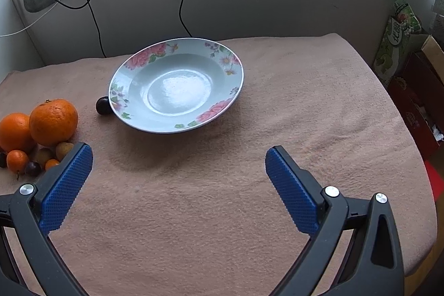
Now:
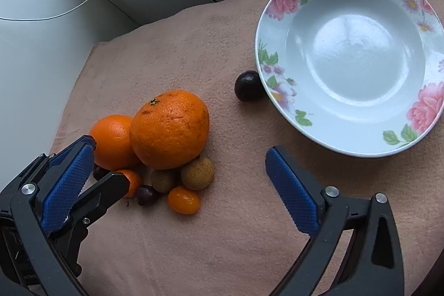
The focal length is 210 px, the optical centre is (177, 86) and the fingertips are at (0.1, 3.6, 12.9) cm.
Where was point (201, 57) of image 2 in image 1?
[82, 90]
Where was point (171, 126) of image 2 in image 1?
[54, 112]
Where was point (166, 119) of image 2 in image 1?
[52, 108]
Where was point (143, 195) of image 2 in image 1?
[30, 167]
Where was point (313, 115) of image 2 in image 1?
[133, 116]
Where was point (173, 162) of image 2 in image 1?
[52, 137]
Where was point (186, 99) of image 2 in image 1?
[65, 102]
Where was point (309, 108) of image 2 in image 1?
[132, 113]
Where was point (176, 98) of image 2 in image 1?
[60, 100]
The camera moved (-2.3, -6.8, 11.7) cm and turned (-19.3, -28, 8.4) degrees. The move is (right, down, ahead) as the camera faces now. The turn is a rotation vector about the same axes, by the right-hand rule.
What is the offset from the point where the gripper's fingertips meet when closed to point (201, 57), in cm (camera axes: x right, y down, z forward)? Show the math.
In image 1: (82, 90)
Lens distortion: too large to triangulate
Estimated depth ≈ 24.3 cm
Right of the camera = (x - centre x) × depth / focal length = (201 - 177) × 24.3 / 210 = 2.8 cm
Down from the camera = (y - centre y) × depth / focal length = (57 - 86) × 24.3 / 210 = -3.4 cm
Offset = (right, down, depth) - fingertips = (2.8, -3.4, 24.3) - (0.1, 3.6, 12.9) = (2.7, -7.0, 11.4) cm
Is that point where the fingertips would close? no
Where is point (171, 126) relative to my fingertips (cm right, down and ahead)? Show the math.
In image 1: (54, 112)
Lens distortion: too large to triangulate
Estimated depth ≈ 15.0 cm
Right of the camera = (x - centre x) × depth / focal length = (171 - 177) × 15.0 / 210 = -0.4 cm
Down from the camera = (y - centre y) × depth / focal length = (126 - 86) × 15.0 / 210 = 2.9 cm
Offset = (right, down, depth) - fingertips = (-0.4, 2.9, 15.0) - (0.1, 3.6, 12.9) = (-0.5, -0.7, 2.1) cm
Is that point where the fingertips would close? no
